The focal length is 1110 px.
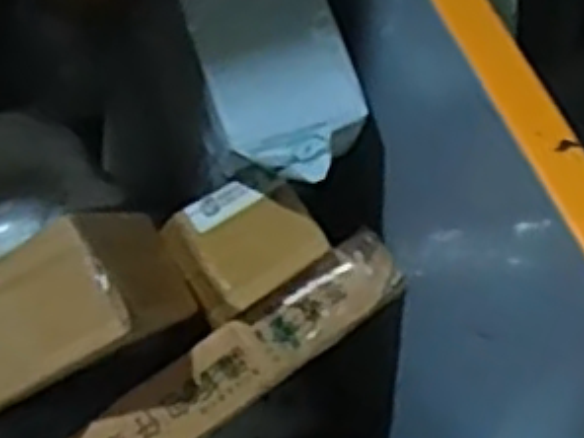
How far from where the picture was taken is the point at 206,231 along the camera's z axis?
2.405ft

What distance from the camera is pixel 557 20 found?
1.760 meters

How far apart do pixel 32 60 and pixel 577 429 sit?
493 mm

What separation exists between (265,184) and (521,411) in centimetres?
23.2

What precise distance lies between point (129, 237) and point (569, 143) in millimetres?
299

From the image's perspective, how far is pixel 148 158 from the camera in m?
0.915

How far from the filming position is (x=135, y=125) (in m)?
0.891

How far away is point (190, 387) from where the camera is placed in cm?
72.0

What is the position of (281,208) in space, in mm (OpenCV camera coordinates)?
(-7, -7, 757)

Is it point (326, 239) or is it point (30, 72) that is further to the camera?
point (30, 72)

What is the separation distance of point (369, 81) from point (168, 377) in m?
0.233

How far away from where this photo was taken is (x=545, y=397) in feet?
2.373

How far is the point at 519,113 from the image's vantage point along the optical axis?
609 millimetres

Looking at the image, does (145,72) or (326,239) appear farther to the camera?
(145,72)

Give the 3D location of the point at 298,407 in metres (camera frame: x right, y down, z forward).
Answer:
(0.007, 0.169, 0.998)

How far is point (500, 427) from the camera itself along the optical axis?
76.6cm

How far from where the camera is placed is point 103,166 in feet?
2.922

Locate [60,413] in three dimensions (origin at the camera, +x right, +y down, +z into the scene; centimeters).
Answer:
(-13.9, 11.7, 67.6)

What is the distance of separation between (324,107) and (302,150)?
0.044 meters

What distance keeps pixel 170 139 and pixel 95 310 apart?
30.8 centimetres
